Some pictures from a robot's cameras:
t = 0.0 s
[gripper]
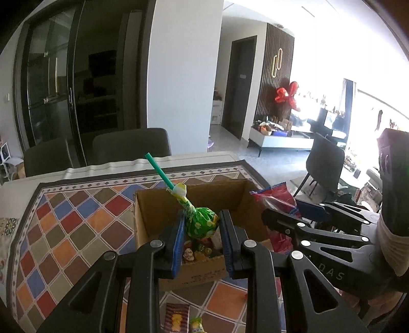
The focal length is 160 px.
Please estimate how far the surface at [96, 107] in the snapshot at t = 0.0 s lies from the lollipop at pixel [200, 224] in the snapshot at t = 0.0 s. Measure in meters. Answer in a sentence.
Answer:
They're about 3.431 m apart.
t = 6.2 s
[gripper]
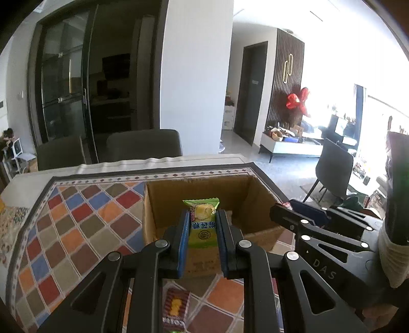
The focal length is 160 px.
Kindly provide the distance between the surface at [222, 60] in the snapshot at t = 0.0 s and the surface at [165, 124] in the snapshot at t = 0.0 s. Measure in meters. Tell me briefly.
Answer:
About 2.855 m apart.
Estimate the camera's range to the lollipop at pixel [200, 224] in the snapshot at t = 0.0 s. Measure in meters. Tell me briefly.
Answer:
Approximately 0.109 m.
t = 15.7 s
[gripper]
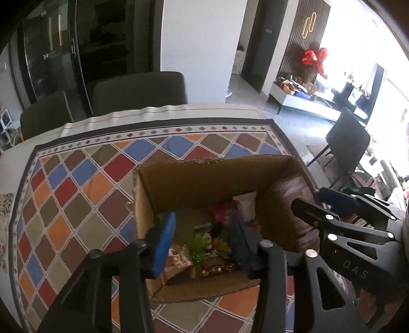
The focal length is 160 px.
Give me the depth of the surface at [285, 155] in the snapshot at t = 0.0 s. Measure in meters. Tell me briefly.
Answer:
Approximately 2.638 m.
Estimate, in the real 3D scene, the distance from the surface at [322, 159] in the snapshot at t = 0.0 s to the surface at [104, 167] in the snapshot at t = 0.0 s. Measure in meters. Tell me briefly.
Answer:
Roughly 1.526 m in a straight line.
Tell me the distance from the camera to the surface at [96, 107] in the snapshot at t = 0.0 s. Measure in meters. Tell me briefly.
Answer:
Depth: 2.416 m.
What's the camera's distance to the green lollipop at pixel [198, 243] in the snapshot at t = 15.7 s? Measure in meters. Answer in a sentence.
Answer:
The camera is 0.242 m from the green lollipop at pixel [198, 243] in the snapshot at t = 15.7 s.
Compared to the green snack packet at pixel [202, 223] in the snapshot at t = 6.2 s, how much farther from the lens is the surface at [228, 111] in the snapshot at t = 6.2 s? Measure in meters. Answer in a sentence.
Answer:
The surface at [228, 111] in the snapshot at t = 6.2 s is farther by 3.266 m.
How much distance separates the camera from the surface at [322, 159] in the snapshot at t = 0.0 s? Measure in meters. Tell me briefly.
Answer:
Close to 1.062 m.
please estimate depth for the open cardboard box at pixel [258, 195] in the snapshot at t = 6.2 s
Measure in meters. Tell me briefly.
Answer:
Depth: 0.321 m.
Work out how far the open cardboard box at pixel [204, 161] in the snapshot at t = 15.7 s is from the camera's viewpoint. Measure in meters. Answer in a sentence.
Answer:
I'd say 0.186 m.
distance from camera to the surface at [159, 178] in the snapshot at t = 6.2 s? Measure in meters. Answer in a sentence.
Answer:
Its depth is about 0.555 m.
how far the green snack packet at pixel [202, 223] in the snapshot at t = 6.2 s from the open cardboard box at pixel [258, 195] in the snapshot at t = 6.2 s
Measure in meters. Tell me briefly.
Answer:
Best guess: 0.240 m.
